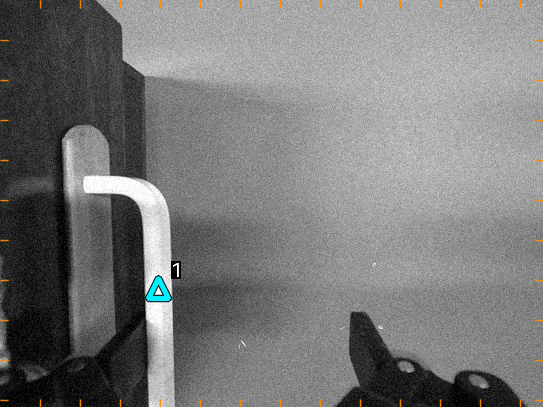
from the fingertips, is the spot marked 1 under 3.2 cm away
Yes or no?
no

